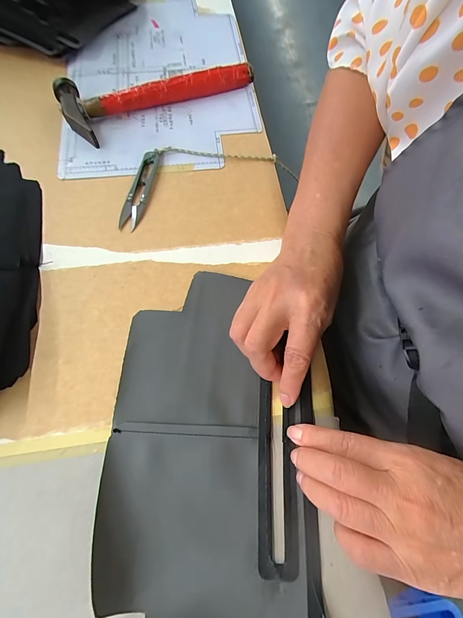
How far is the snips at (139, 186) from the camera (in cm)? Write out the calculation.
Edges: (155, 150), (121, 230)
True size ≈ 9.5 cm
Apparent size = sqrt((155 - 121)^2 + (230 - 150)^2) = 87 px
Focal length ≈ 310 px
Depth = focal length * true size / apparent size = 310 * 9.5 / 87 = 33.9 cm
